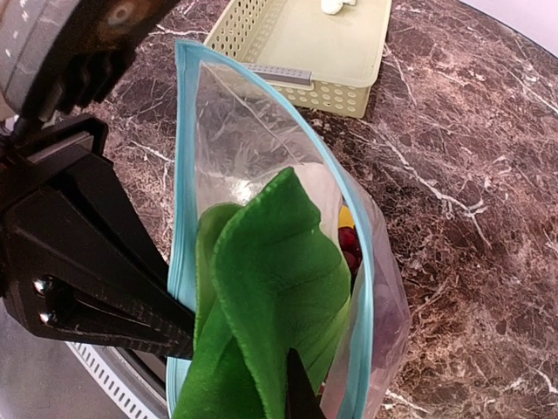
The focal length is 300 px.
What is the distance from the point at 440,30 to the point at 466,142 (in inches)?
7.97

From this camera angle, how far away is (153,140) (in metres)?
0.401

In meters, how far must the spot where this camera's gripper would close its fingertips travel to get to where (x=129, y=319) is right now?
0.054

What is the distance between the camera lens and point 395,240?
30.0 centimetres

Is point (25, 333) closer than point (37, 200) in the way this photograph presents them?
No

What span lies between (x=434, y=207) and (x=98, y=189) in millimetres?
320

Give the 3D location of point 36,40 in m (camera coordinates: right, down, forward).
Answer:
(-0.046, -0.033, 0.039)

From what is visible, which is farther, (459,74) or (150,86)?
(150,86)

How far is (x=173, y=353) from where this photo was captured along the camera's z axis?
96 millimetres

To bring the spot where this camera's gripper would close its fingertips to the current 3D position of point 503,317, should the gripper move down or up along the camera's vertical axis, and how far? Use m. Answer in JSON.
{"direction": "down", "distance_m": 0.068}

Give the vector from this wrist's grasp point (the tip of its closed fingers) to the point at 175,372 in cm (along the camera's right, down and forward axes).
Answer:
(-4.0, 1.6, 1.4)

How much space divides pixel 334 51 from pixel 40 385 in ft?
2.313

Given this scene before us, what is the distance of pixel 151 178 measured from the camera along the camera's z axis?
1.257ft

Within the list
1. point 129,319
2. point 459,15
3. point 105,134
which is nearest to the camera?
point 129,319

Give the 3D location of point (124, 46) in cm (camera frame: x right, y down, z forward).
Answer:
(-3.8, -4.2, 6.3)

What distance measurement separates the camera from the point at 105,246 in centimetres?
8.0

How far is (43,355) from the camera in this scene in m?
0.349

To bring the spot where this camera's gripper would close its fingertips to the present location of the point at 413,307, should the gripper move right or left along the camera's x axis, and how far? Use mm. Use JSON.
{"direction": "right", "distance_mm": 149}

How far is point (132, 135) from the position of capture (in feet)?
1.353

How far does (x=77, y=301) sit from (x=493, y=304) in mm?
366

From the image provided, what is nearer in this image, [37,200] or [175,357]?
[37,200]

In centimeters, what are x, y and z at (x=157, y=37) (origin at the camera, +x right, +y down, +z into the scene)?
(-21.4, -32.3, 47.1)

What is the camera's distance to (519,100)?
30.4cm

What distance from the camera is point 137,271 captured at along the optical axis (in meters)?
0.085

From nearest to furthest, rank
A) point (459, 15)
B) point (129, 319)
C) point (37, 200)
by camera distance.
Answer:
1. point (37, 200)
2. point (129, 319)
3. point (459, 15)

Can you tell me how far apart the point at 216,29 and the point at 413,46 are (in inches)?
10.97

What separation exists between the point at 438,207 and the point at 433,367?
0.176m
